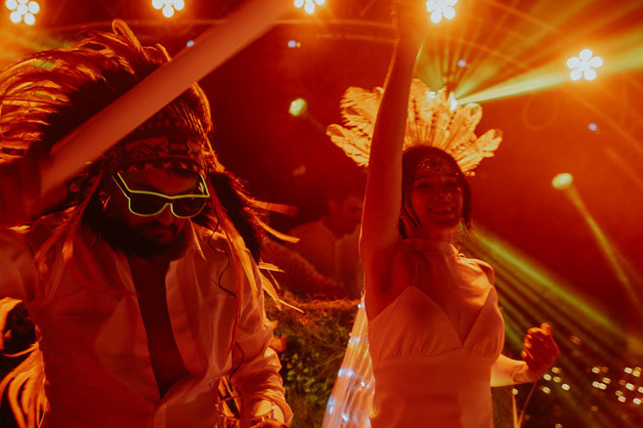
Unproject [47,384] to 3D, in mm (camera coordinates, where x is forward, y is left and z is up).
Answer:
(1701, 852, -530)

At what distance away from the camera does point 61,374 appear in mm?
1655

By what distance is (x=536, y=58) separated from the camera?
846 centimetres

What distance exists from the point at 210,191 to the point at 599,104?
304 inches

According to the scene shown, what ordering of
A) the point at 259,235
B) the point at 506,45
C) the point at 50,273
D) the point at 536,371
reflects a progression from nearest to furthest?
1. the point at 50,273
2. the point at 259,235
3. the point at 536,371
4. the point at 506,45

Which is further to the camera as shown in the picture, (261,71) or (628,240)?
(628,240)

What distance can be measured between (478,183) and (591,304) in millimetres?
2806

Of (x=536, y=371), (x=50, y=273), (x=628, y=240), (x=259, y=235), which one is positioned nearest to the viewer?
(x=50, y=273)

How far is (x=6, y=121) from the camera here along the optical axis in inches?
72.4

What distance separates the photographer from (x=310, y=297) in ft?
17.3

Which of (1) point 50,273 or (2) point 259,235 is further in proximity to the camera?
(2) point 259,235

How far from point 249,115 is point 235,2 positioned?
159 centimetres

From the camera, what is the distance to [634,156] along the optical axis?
9.67m

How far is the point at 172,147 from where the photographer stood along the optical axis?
1.78m

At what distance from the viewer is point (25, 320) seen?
3.12 meters

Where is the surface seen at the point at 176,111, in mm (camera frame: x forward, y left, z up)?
(1860, 481, 337)

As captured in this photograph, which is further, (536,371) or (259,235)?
(536,371)

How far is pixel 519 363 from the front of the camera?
115 inches

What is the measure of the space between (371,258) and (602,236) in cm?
900

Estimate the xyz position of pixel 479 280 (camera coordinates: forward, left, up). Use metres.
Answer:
(2.70, -0.70, -0.30)

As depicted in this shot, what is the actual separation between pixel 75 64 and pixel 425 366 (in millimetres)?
1732

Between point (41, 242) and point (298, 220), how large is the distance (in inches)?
270

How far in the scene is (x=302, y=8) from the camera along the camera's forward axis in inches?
302
